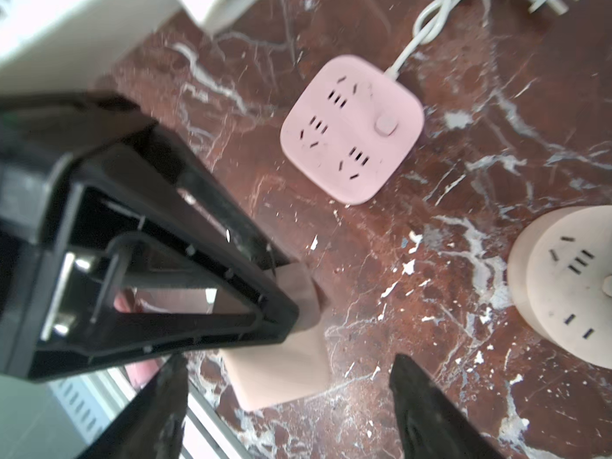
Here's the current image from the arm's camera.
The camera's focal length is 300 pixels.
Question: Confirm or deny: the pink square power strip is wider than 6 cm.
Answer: yep

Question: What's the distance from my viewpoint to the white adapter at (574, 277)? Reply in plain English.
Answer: The estimated depth of the white adapter at (574, 277) from the camera is 20 cm.

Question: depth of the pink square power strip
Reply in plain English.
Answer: Along the camera's viewing axis, the pink square power strip is 24 cm out.

